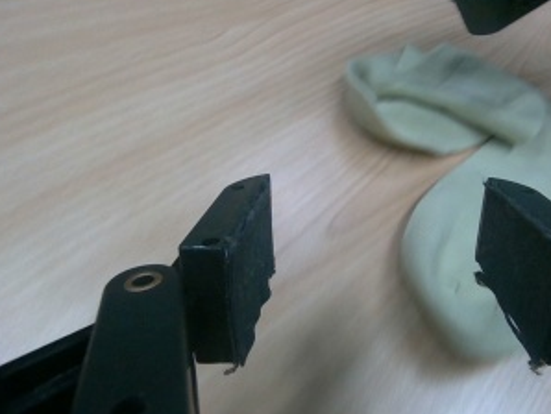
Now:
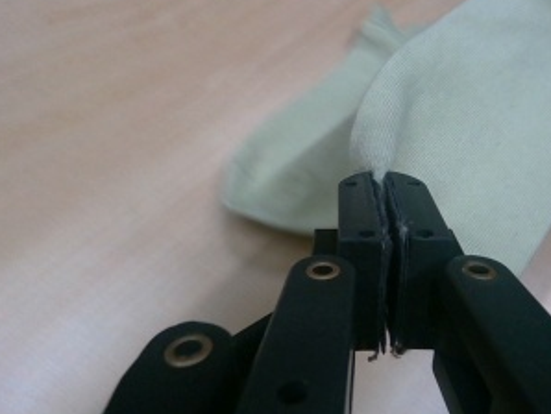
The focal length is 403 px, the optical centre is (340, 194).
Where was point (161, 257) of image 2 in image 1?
[166, 163]
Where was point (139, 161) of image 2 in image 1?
[152, 82]
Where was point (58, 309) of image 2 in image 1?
[52, 195]
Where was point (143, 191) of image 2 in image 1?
[153, 106]
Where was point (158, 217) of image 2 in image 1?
[166, 129]
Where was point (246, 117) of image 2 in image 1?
[262, 61]
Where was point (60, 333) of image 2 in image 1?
[51, 217]
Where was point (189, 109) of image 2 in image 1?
[206, 48]
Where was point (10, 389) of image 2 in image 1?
out of view
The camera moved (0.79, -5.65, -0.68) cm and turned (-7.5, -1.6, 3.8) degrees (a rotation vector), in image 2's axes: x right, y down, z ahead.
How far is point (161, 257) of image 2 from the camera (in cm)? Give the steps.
In image 1: (166, 163)
Lens distortion: small
Without the rotation = (166, 163) rotated by (7.5, 1.6, -3.8) degrees = (173, 121)
Shift in y = 121 - 257 = -136 px
Pixels from centre = 121 - 194 = -73 px
Depth = (focal length * move down - pixels from centre * move ahead) / shift = (403 * (-5.65) - (-73) * (-0.68)) / (-136) = (-2276.95 - 49.64) / (-136) = -2326.59 / (-136) = 17.1 cm
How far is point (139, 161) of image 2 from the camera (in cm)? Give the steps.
In image 1: (152, 82)
Lens distortion: small
Without the rotation = (152, 82) rotated by (7.5, 1.6, -3.8) degrees = (149, 38)
Shift in y = 38 - 161 = -123 px
Pixels from centre = 38 - 194 = -156 px
Depth = (focal length * move down - pixels from centre * move ahead) / shift = (403 * (-5.65) - (-156) * (-0.68)) / (-123) = (-2276.95 - 106.08) / (-123) = -2383.03 / (-123) = 19.4 cm
